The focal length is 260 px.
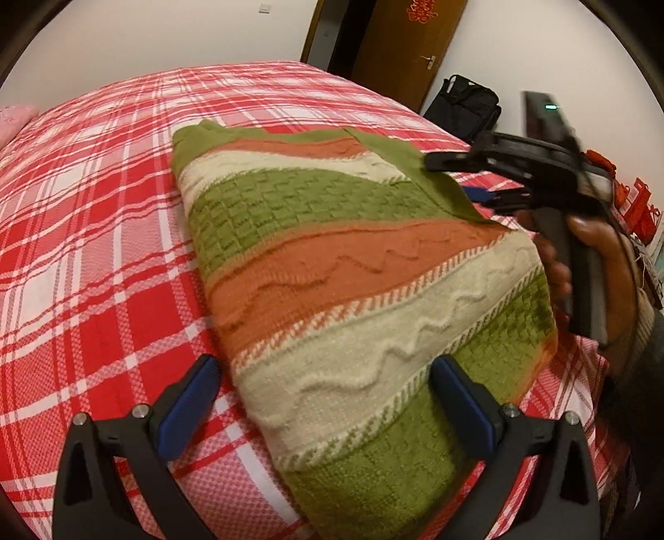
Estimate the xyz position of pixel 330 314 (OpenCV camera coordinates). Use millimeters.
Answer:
(2, 11, 89)

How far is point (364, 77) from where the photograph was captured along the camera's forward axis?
196.6 cm

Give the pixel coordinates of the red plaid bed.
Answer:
(91, 249)

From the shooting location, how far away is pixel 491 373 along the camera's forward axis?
10.4 centimetres

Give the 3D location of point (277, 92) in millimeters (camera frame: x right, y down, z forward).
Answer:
(-95, -389, 407)

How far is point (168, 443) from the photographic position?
2.21 inches

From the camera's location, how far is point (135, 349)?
10.0cm

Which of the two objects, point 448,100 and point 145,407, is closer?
point 145,407

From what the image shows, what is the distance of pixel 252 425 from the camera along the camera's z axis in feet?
0.31

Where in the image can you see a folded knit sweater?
[353,266]

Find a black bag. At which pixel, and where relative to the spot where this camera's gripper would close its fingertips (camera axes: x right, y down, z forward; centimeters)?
(465, 108), offset (108.8, -137.0, 125.2)

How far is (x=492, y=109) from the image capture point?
121.6 cm

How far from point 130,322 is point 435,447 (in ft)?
0.52

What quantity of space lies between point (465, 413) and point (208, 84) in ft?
2.25

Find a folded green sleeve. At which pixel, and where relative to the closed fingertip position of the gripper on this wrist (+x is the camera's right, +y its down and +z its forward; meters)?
(419, 175), offset (0.083, -0.127, 0.063)

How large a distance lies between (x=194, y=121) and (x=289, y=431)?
13.88 inches

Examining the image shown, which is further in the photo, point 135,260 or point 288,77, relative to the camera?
point 288,77

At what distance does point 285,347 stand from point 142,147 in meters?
0.29

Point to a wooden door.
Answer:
[399,46]

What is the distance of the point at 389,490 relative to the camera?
0.07 m

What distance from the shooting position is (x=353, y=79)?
6.816 feet

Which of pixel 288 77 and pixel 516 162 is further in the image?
pixel 288 77
